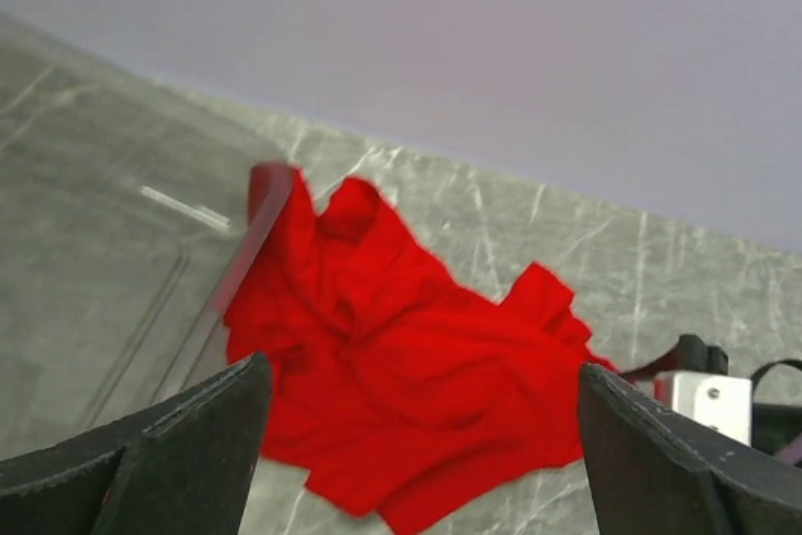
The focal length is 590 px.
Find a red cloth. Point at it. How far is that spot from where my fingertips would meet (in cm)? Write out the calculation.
Where the fingertips would meet: at (422, 374), depth ≈ 14.9 cm
Red cloth: at (422, 391), depth ≈ 48.9 cm
Ahead = object depth − fingertip depth = 48.9 − 14.9 = 34.0 cm
Right of the fingertips ≈ -1.3 cm
Down from the fingertips ≈ 5.5 cm
Total distance = √(ahead² + right² + down²) = √(34.0² + (-1.3)² + 5.5²) = 34.5 cm
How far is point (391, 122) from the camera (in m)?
0.626
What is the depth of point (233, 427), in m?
0.124
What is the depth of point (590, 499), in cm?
53.9
